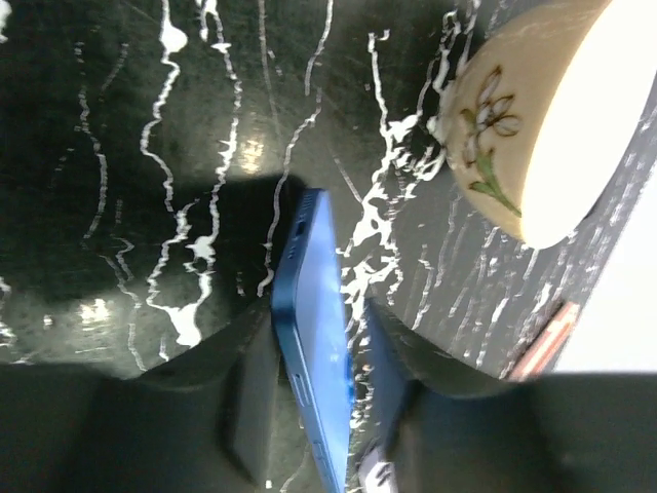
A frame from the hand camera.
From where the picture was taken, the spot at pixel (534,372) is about 59 cm away.
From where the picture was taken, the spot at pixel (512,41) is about 16 cm away.
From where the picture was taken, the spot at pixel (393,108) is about 18 cm away.
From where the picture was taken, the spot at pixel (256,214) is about 16 cm away.
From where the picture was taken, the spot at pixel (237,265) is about 16 cm away.
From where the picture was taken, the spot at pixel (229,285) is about 16 cm away.
